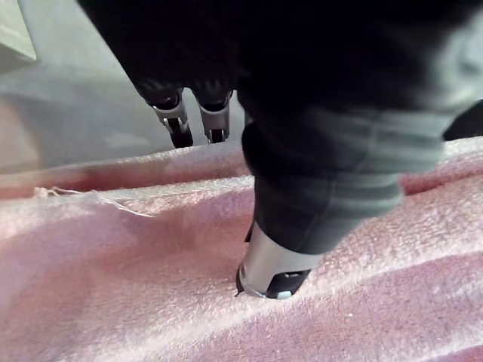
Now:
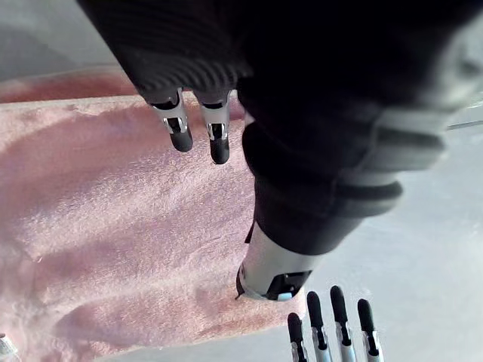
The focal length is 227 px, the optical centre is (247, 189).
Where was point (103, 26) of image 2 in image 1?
on the gripper
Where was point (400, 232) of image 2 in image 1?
out of view
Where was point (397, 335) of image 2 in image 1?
out of view
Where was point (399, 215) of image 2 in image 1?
out of view
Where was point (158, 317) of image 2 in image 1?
out of view
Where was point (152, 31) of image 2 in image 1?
on the gripper
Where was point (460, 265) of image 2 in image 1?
out of view
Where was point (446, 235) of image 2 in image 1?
out of view
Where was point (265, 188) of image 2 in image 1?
on the gripper
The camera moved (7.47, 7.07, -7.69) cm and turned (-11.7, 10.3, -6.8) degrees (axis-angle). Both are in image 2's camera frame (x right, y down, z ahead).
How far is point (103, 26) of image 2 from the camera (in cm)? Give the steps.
Same point in image 1: it moves with the camera, so can't triangulate
Depth by eye ≈ 6.7 cm
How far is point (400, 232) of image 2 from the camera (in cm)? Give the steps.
Same point in image 1: out of view, so can't triangulate
Depth by eye ≈ 36.3 cm
